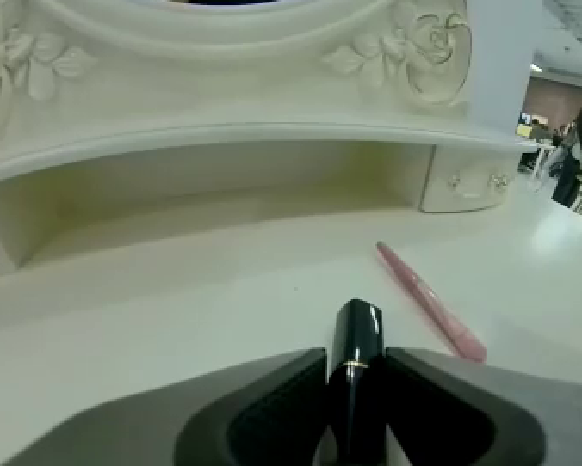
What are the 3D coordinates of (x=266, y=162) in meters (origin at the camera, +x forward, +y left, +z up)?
(0.291, 0.030, 0.079)

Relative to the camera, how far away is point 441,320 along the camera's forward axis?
13.0 cm

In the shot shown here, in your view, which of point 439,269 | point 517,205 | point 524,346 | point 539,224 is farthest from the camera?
point 517,205

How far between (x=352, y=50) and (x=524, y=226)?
0.290 metres

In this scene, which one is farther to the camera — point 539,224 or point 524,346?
point 539,224

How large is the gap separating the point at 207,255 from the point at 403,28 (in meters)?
0.324

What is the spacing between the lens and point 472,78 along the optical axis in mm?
282

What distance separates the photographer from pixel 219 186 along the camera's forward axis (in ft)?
0.957

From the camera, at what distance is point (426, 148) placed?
0.225 meters

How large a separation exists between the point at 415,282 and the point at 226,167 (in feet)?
0.739

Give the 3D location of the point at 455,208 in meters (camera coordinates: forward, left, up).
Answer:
(0.247, -0.180, 0.026)

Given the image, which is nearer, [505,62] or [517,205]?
[517,205]

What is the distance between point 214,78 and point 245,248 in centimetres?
17.0

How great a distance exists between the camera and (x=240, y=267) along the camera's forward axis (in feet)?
0.608

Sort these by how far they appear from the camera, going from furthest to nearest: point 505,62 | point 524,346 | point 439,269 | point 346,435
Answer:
1. point 505,62
2. point 439,269
3. point 524,346
4. point 346,435

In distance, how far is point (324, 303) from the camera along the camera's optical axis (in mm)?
155

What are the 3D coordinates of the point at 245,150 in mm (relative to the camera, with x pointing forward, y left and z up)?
(279, 51, 89)

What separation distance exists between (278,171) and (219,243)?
0.126 m

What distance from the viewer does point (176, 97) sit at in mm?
237

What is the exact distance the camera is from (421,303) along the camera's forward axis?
146 mm

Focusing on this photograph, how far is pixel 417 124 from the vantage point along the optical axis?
20.0 cm

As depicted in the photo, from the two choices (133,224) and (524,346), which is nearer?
(524,346)

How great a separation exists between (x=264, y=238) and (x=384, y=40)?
0.263 metres
